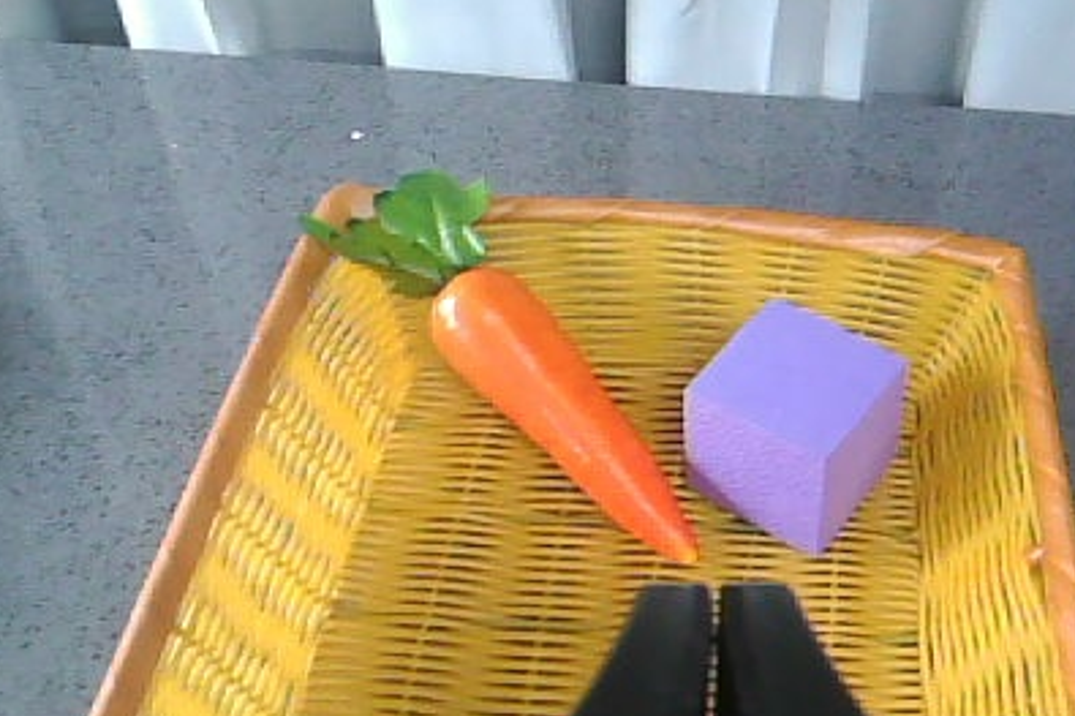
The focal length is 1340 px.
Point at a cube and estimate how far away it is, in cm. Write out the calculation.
Pixel: (796, 407)
Opposite edges: (739, 512), (844, 327)
Size in the image = sqrt((844 - 739)^2 + (512 - 327)^2) = 213 px
True size: about 8.0 cm
Distance from the camera = focal length * true size / size in the image = 1340 * 8.0 / 213 = 50.3 cm
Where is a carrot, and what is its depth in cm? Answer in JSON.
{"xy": [499, 338], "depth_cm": 50.0}
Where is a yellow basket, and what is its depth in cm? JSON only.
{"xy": [385, 597], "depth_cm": 48.2}
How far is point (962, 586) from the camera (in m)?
0.477
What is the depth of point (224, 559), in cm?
42.8
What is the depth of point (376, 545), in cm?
49.5
